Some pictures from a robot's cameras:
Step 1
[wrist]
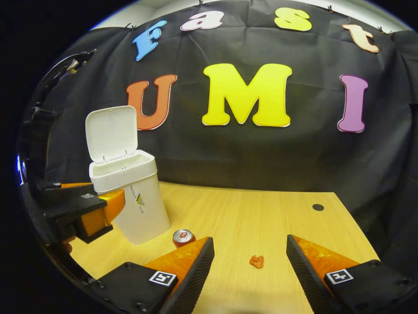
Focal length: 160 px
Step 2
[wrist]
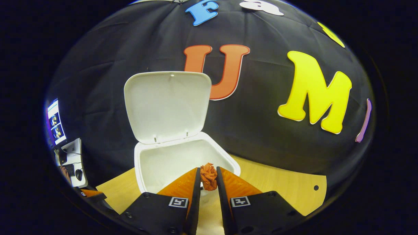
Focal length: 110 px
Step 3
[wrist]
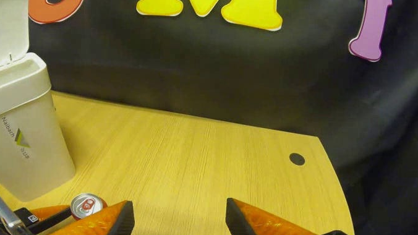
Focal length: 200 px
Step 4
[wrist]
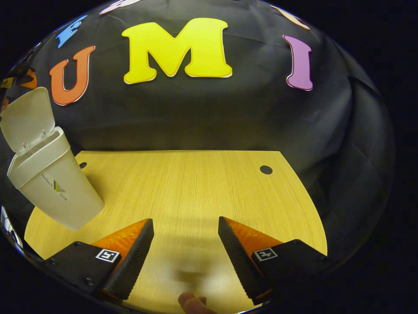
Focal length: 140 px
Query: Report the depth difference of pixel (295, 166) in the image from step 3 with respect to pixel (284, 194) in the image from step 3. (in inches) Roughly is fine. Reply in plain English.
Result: Roughly 4in farther from the camera.
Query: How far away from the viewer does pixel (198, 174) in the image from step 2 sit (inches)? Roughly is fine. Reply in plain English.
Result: 4in, roughly.
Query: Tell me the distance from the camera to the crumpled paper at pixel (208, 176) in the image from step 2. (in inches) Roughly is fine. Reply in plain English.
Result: Its depth is about 4in.
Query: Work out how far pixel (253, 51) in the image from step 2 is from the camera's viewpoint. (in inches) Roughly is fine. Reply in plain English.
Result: Close to 14in.
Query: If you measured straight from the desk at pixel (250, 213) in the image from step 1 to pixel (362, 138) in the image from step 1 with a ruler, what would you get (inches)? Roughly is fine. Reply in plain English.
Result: They're about 25in apart.
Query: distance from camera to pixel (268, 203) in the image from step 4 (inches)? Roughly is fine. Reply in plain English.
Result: Approximately 16in.
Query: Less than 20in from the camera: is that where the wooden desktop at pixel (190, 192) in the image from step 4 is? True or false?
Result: True
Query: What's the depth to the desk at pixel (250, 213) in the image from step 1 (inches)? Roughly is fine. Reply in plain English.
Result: 23in, roughly.
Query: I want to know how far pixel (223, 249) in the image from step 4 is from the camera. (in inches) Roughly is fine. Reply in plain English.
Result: Maybe 11in.
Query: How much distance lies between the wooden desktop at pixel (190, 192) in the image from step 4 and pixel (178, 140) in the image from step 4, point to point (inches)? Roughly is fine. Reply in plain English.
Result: Just about 10in.
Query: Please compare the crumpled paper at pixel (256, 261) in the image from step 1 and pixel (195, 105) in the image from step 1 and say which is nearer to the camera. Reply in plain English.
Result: The crumpled paper at pixel (256, 261) in the image from step 1, I think.
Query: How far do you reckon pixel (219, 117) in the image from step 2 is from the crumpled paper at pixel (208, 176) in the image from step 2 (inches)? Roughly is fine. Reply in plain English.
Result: Somewhere around 16in.
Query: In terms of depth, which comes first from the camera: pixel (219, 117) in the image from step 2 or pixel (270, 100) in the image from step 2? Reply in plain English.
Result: Going with pixel (270, 100) in the image from step 2.
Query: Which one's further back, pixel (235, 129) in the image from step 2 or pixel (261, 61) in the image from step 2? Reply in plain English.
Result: Pixel (235, 129) in the image from step 2 is further away.
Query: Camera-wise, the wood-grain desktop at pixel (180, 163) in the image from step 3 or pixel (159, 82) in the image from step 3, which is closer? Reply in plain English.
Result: The nearer one is the wood-grain desktop at pixel (180, 163) in the image from step 3.
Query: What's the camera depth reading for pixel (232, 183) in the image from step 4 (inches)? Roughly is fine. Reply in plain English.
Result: I'd say 19in.
